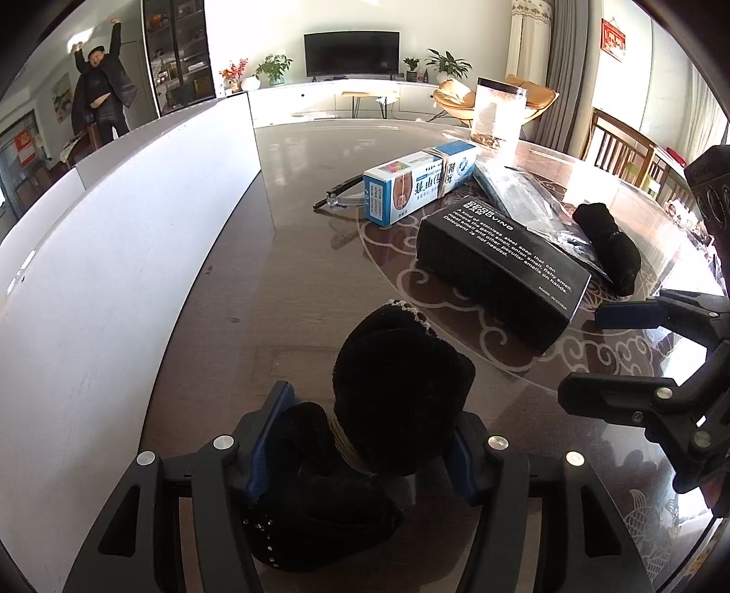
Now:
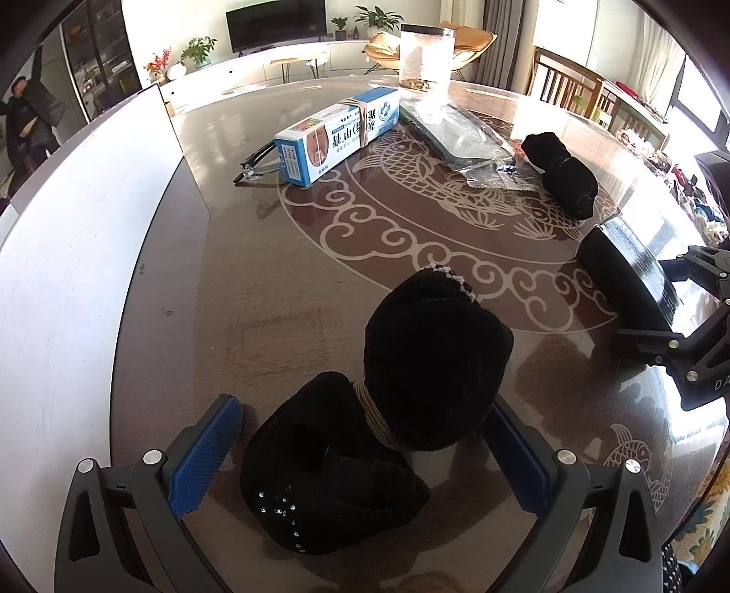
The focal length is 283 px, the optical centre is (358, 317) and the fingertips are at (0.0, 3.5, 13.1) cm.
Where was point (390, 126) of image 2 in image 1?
[464, 181]
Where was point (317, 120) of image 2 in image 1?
[404, 164]
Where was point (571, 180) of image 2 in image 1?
[617, 255]
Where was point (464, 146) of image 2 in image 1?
[528, 211]
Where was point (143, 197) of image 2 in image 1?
[221, 200]
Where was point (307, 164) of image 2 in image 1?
[390, 206]
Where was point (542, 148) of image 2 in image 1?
[593, 219]
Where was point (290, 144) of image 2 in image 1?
[379, 183]
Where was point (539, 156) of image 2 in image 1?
[589, 226]
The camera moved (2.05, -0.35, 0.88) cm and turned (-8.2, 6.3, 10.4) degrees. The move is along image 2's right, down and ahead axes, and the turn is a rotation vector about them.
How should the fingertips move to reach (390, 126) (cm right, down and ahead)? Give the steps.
Match in image 1: (464, 181)
Lens distortion: too large to triangulate
Estimated depth ≈ 22.8 cm
Right of the camera ≈ 3.1 cm
Down from the camera ≈ -18.6 cm
Offset = (right, down, depth) - fingertips = (3.1, -18.6, 22.8) - (0.0, 3.5, 13.1) = (3.1, -22.1, 9.7) cm
Between the fingers? no
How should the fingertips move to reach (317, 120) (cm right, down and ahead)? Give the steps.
Match in image 1: (404, 164)
Lens distortion: too large to triangulate
Estimated depth ≈ 16.5 cm
Right of the camera ≈ -2.9 cm
Down from the camera ≈ -14.1 cm
Offset = (right, down, depth) - fingertips = (-2.9, -14.1, 16.5) - (0.0, 3.5, 13.1) = (-2.9, -17.6, 3.4) cm
Between the fingers? no
